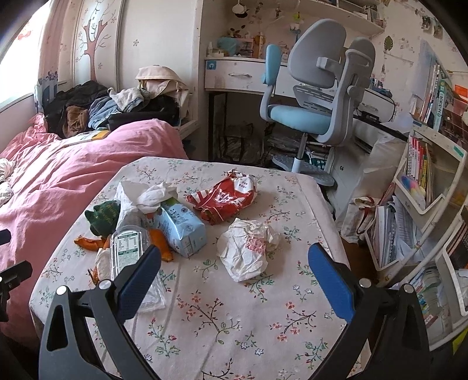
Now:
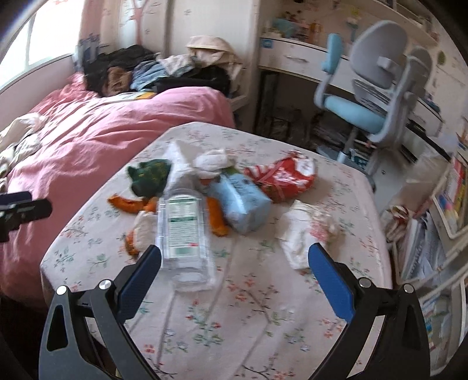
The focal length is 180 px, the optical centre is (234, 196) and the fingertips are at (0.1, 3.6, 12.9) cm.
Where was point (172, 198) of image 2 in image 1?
[120, 235]
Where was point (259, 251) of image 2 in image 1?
[203, 270]
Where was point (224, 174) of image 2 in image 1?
[164, 206]
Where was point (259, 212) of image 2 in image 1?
[193, 237]
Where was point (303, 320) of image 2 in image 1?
[252, 327]
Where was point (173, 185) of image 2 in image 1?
[121, 223]
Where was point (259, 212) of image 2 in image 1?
[193, 236]
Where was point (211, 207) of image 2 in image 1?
[156, 238]
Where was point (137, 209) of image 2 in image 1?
[98, 246]
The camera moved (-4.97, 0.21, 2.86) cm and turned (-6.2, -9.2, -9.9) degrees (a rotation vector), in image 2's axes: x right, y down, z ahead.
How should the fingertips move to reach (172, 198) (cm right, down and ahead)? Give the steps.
In image 1: (120, 235)
Lens distortion: too large to triangulate
Depth ≈ 18.4 cm
Right of the camera ≈ -6.6 cm
Down from the camera ≈ 0.3 cm
From the fingertips = (right, down, depth) - fingertips = (-6.6, 0.3, 18.4) - (0.1, 3.6, 12.9) = (-6.7, -3.3, 5.5) cm
Between the fingers? no
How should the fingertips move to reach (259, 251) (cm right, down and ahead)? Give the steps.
In image 1: (203, 270)
Lens distortion: too large to triangulate
Depth ≈ 21.1 cm
Right of the camera ≈ 3.1 cm
Down from the camera ≈ 6.7 cm
From the fingertips = (right, down, depth) - fingertips = (3.1, 6.7, 21.1) - (0.1, 3.6, 12.9) = (3.0, 3.1, 8.2) cm
Between the fingers? no
